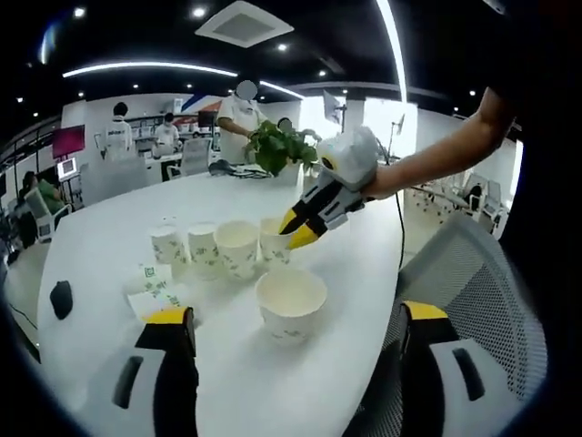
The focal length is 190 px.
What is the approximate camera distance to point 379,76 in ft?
11.484

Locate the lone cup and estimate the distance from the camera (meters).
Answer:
(291,305), 0.179 meters

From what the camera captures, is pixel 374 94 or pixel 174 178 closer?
pixel 174 178

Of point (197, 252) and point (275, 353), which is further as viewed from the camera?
point (197, 252)

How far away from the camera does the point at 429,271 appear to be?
0.934ft

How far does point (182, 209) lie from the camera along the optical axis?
0.579 metres

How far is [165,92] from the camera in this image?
3620mm

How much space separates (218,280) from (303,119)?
20.426 ft

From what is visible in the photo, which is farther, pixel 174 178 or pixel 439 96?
pixel 439 96

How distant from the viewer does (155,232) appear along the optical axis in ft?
0.861

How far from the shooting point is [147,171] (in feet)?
6.844

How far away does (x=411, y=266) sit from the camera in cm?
33.2

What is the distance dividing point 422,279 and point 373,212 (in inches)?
15.19

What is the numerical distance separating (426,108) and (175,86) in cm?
713.7

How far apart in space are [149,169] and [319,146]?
9.432 ft

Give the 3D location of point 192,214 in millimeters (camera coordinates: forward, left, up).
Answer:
(547, 324, 11)

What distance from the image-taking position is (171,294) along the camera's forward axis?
18.5 centimetres

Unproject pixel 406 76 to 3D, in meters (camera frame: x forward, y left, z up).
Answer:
(3.025, -2.586, 3.287)
